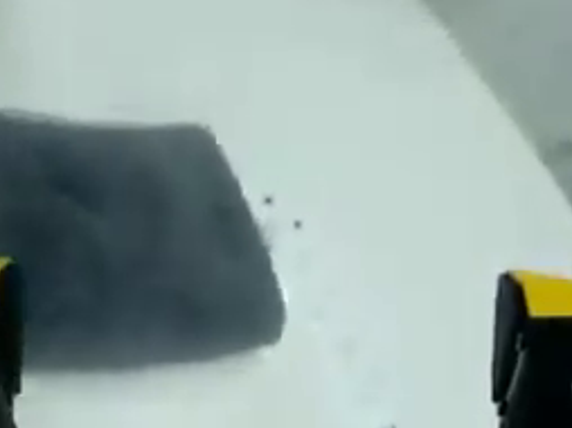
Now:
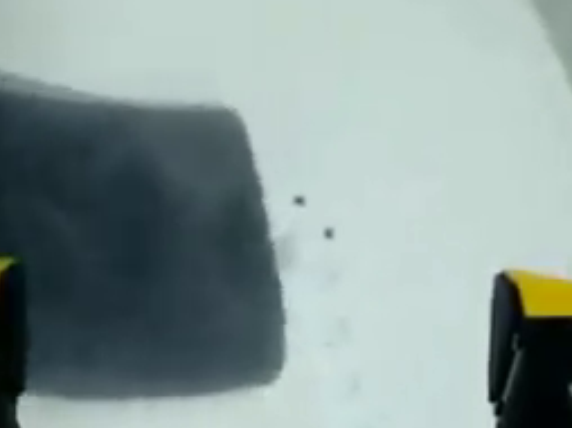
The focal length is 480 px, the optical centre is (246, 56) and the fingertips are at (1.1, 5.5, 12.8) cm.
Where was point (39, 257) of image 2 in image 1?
[58, 257]
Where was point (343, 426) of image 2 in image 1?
[343, 385]
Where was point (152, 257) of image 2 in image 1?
[157, 252]
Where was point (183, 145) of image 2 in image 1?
[170, 158]
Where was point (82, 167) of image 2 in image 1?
[92, 177]
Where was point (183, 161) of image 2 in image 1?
[172, 171]
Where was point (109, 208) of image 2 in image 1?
[120, 207]
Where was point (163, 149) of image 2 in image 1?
[154, 162]
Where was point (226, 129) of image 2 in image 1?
[202, 143]
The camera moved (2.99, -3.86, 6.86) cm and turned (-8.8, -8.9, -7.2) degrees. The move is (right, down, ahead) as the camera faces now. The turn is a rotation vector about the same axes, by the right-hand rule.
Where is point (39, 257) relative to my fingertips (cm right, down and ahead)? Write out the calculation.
In image 1: (58, 257)
Lens distortion: too large to triangulate
Depth ≈ 19.1 cm
Right of the camera ≈ -9.5 cm
Down from the camera ≈ 9.2 cm
Offset = (right, down, depth) - fingertips = (-9.5, 9.2, 19.1) - (1.1, 5.5, 12.8) = (-10.6, 3.7, 6.3) cm
Between the fingers? no
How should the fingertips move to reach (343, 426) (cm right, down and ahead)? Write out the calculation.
In image 1: (343, 385)
Lens distortion: too large to triangulate
Depth ≈ 24.9 cm
Right of the camera ≈ 6.6 cm
Down from the camera ≈ 25.1 cm
Offset = (right, down, depth) - fingertips = (6.6, 25.1, 24.9) - (1.1, 5.5, 12.8) = (5.5, 19.6, 12.1) cm
Between the fingers? no
